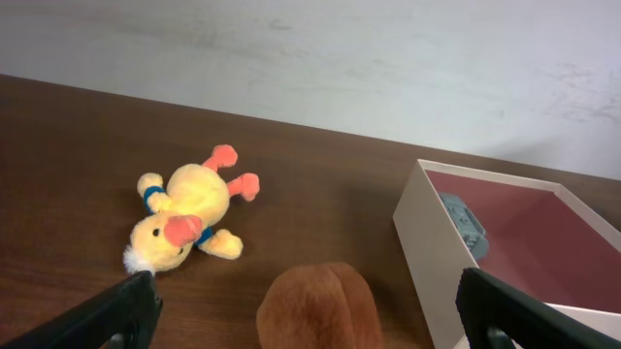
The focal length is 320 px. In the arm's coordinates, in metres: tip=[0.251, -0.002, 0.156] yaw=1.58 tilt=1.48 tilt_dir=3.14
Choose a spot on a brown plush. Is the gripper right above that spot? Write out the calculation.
Brown plush: at (317, 311)
Going straight down, the gripper lands: below the image
Gap right in the image: about 0.022 m
Gap up in the image: about 0.055 m
Image right, in the arm's axes = (cos(yaw), sin(yaw)) = (cos(1.58), sin(1.58)) = (-0.009, 1.000)
Image up, in the arm's axes = (-sin(yaw), cos(yaw)) = (-1.000, -0.009)
Move = gap right * image right + gap up * image up = 0.022 * (-0.009, 1.000) + 0.055 * (-1.000, -0.009) = (-0.055, 0.022) m
Target = tip + move = (0.251, -0.002) + (-0.055, 0.022) = (0.196, 0.020) m
Length of the move = sqrt((-0.055)^2 + 0.022^2) = 0.059 m
Lined up (within 0.02 m)? 0.059 >= 0.02, so no
